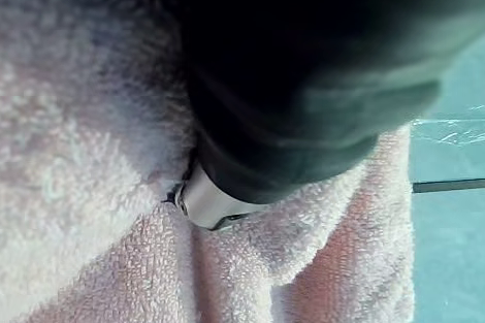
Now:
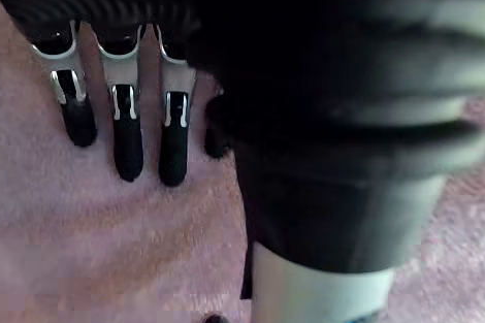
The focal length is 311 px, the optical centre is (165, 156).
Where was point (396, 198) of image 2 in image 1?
moved
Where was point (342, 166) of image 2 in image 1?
on the gripper
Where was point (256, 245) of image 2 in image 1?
on the gripper
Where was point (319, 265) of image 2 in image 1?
on the gripper
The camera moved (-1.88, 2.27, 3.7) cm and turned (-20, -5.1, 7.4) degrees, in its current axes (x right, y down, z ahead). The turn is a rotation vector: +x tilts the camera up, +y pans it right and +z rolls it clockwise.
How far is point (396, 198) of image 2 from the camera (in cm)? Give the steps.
Same point in image 1: it moved, so can't triangulate
Estimated depth: about 6.0 cm
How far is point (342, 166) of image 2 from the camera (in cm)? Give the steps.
Same point in image 1: it moves with the camera, so can't triangulate
Estimated depth: about 5.8 cm
